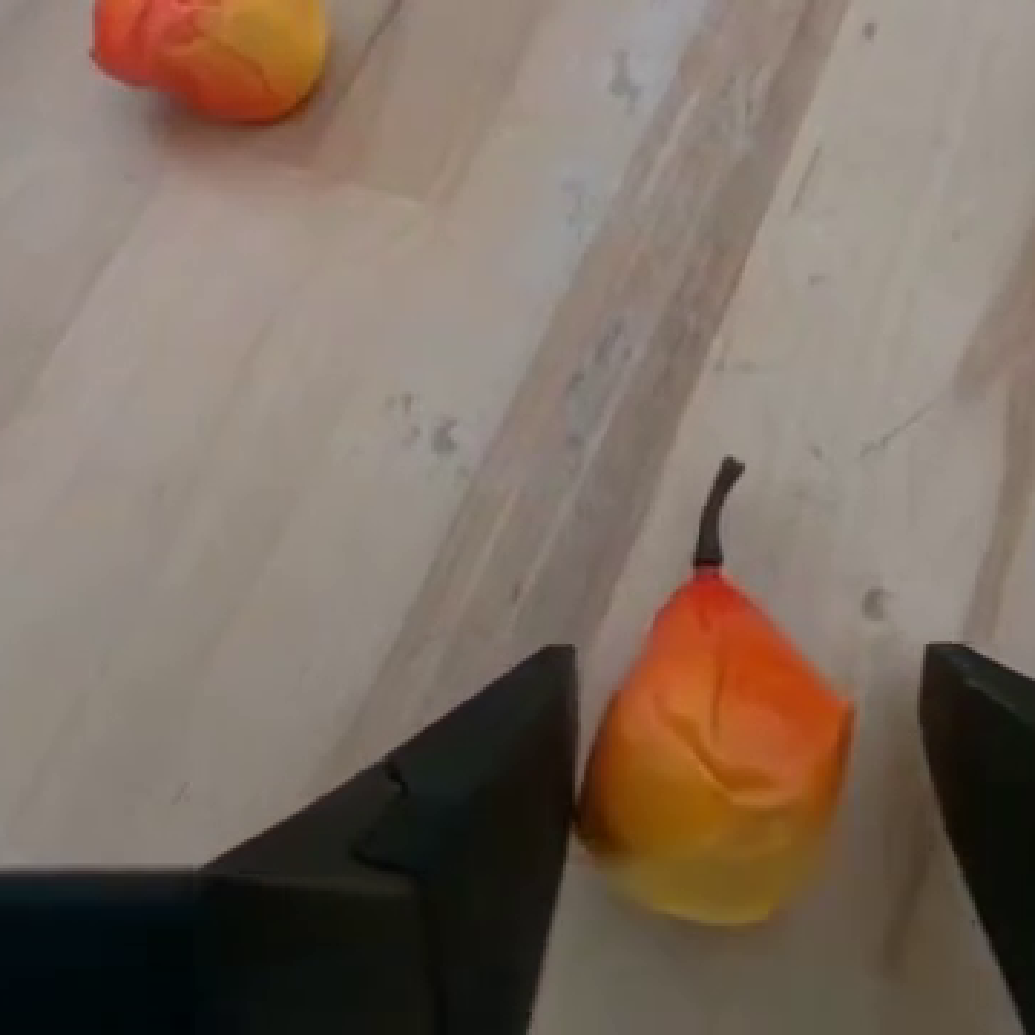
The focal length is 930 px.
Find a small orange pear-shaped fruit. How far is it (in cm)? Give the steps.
Pixel: (714, 780)
Opposite edges: (638, 658), (846, 757)
Apparent size = √((846 − 638)² + (757 − 658)²) = 230 px
True size ≈ 2.3 cm
Distance = focal length × true size / apparent size = 930 × 2.3 / 230 = 9.3 cm
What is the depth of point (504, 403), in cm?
13.4
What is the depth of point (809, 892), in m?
0.11
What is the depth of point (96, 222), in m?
0.15
